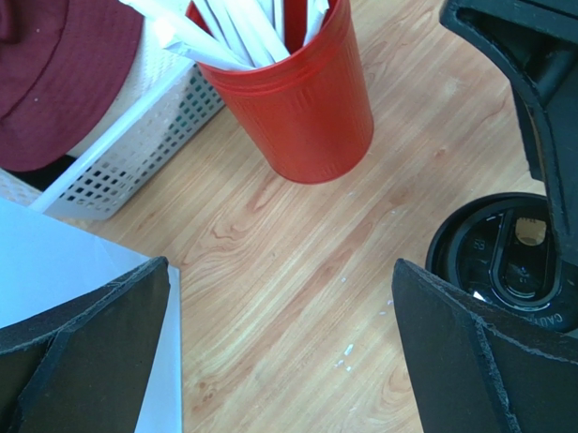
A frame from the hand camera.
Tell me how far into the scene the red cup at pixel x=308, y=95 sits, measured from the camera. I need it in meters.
Its depth is about 0.26 meters.
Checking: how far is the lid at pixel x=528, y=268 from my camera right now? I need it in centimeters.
The depth is 19 centimeters.
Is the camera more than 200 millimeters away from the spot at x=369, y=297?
yes
